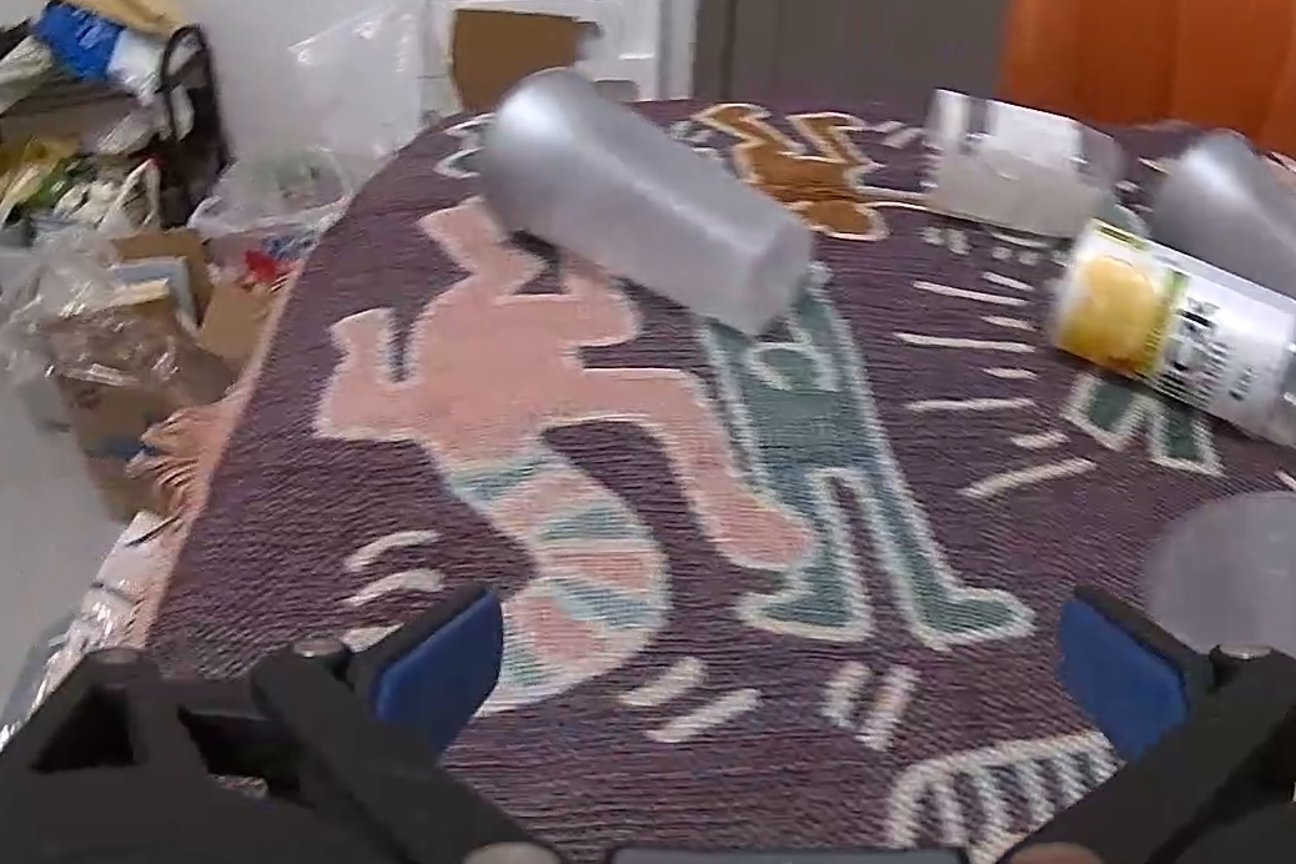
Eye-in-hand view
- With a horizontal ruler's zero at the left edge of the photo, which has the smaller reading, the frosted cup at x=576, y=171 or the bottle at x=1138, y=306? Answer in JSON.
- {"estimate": "the frosted cup"}
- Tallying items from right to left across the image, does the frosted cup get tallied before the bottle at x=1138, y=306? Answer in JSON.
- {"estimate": "no"}
